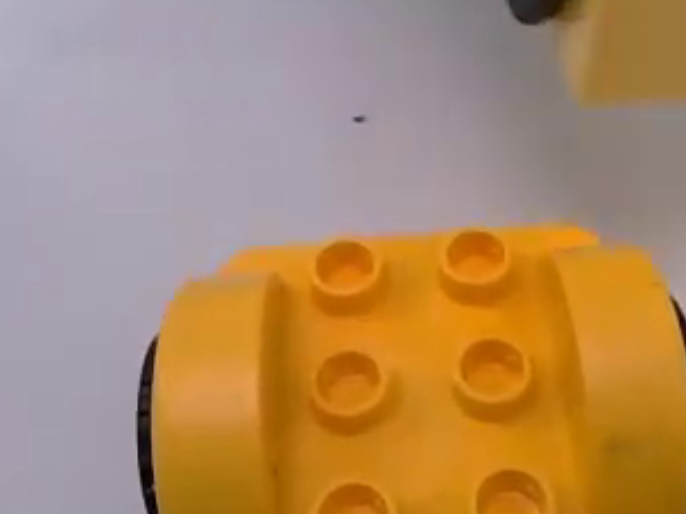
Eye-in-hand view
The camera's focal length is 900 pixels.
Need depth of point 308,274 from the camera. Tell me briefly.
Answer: The distance between the lens and point 308,274 is 11.5 cm.
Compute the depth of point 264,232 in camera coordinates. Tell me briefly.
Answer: The picture puts point 264,232 at a depth of 14.8 cm.
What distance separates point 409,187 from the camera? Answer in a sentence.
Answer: Relative to the camera, point 409,187 sits at a depth of 15.1 cm.
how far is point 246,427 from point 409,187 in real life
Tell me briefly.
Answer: Straight-line distance, point 409,187 to point 246,427: 6.8 cm.
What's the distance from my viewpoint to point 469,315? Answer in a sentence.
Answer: From the viewpoint of this photo, point 469,315 is 10.8 cm away.
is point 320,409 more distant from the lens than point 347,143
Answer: No.
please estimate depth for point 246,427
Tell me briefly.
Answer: The depth at point 246,427 is 9.3 cm.
